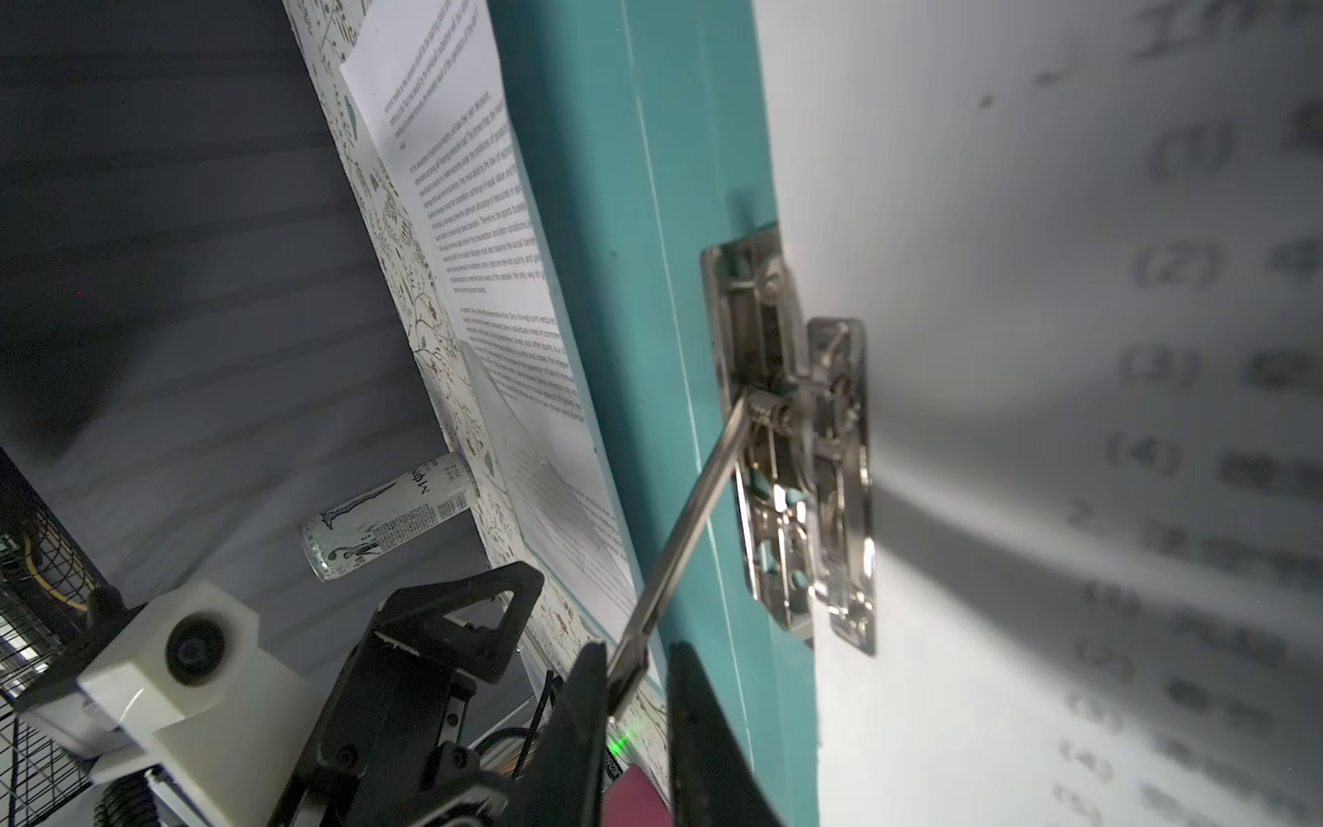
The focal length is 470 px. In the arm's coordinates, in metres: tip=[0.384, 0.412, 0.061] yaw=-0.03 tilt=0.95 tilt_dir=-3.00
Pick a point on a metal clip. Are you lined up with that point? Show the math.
Metal clip: at (801, 469)
Spot straight below the gripper: (635, 666)
Gap right in the picture ≈ 0.003 m
Gap up in the picture ≈ 0.032 m
Picture right, in the arm's axes = (cos(yaw), sin(yaw)) = (cos(-0.03), sin(-0.03)) = (1.000, -0.030)
Picture up, in the arm's axes = (-sin(yaw), cos(yaw)) = (0.030, 1.000)
Move = gap right × picture right + gap up × picture up = 0.003 × (1.000, -0.030) + 0.032 × (0.030, 1.000) = (0.004, 0.032) m
Target = tip + move = (0.384, 0.412) + (0.004, 0.032) = (0.388, 0.444) m
Distance to move = √(0.004² + 0.032²) = 0.032 m
Lined up (within 0.02 m)? 0.032 ≥ 0.02, so no
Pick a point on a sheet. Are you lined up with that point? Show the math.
Sheet: at (420, 70)
Spot straight below the gripper: (635, 666)
Gap right in the picture ≈ -0.194 m
Gap up in the picture ≈ 0.092 m
Picture right, in the arm's axes = (cos(yaw), sin(yaw)) = (cos(-0.03), sin(-0.03)) = (1.000, -0.030)
Picture up, in the arm's axes = (-sin(yaw), cos(yaw)) = (0.030, 1.000)
Move = gap right × picture right + gap up × picture up = -0.194 × (1.000, -0.030) + 0.092 × (0.030, 1.000) = (-0.191, 0.098) m
Target = tip + move = (0.384, 0.412) + (-0.191, 0.098) = (0.193, 0.510) m
Distance to move = √((-0.191)² + 0.098²) = 0.215 m
Lined up (within 0.02 m)? 0.215 ≥ 0.02, so no
